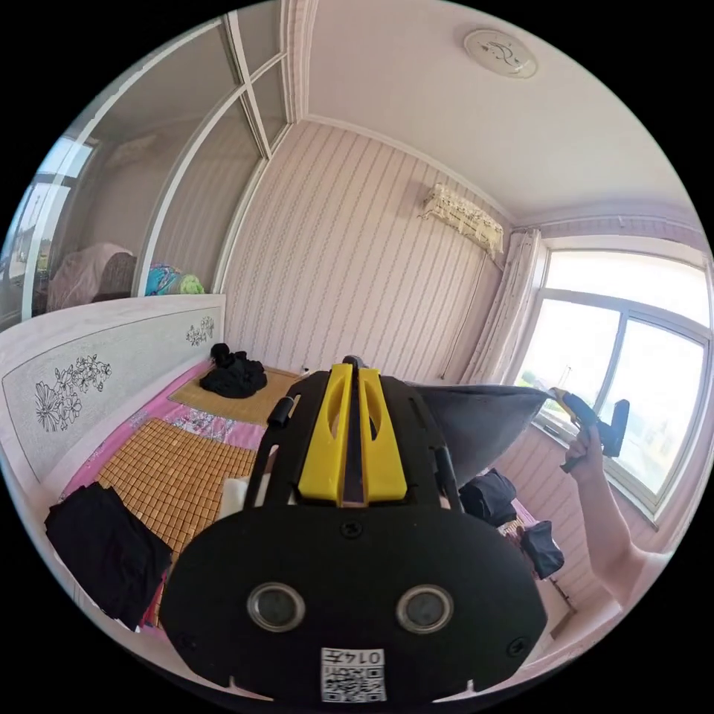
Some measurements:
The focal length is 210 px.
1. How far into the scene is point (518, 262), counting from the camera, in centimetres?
Depth: 176.3 centimetres.
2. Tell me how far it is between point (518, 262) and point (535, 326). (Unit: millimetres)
Close to 725 millimetres.
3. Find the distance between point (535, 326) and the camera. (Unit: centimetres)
Somewhere near 178.5 centimetres.
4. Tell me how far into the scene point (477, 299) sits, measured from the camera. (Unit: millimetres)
Roughly 2003 millimetres.
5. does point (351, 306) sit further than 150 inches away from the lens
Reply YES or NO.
NO.
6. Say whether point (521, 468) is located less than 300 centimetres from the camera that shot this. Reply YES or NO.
YES.
